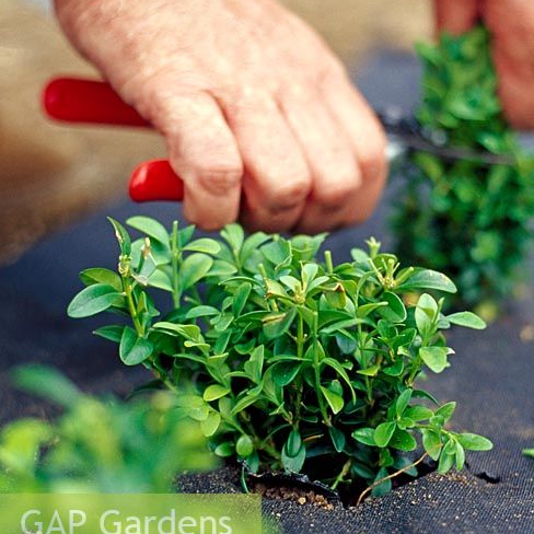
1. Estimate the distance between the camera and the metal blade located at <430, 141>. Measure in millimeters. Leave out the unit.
668
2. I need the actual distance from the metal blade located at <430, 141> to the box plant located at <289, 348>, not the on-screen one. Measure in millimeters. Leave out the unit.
215
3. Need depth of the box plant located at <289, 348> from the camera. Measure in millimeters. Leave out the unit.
489
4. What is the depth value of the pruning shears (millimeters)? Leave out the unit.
584
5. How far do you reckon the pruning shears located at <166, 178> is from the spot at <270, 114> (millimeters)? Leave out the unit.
55
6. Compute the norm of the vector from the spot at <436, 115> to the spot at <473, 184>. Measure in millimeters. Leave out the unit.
38
